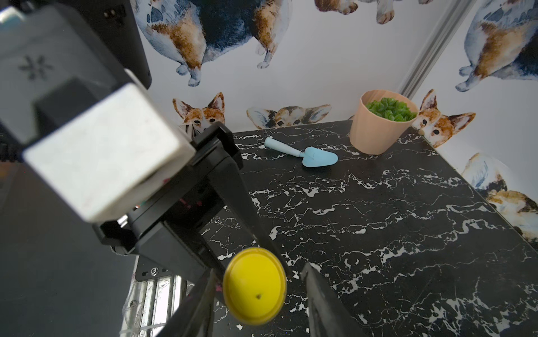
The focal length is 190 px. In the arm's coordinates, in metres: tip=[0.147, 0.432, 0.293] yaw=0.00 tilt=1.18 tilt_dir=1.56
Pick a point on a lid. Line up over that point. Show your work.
Lid: at (254, 286)
Where the gripper would land: (262, 278)
Gap right in the picture ≈ -0.003 m
Gap up in the picture ≈ -0.005 m
Picture right, in the arm's axes = (cos(yaw), sin(yaw)) = (cos(0.00), sin(0.00)) = (1.000, 0.000)
Picture up, in the arm's axes = (-sin(yaw), cos(yaw)) = (0.000, 1.000)
Move = gap right × picture right + gap up × picture up = -0.003 × (1.000, 0.000) + (-0.005) × (0.000, 1.000) = (-0.003, -0.005) m
Target = tip + move = (0.147, 0.432) + (-0.003, -0.005) = (0.144, 0.427) m
Length of the move = √((-0.003)² + (-0.005)²) = 0.006 m
Lined up already (within 0.02 m)? 0.006 < 0.02, so yes
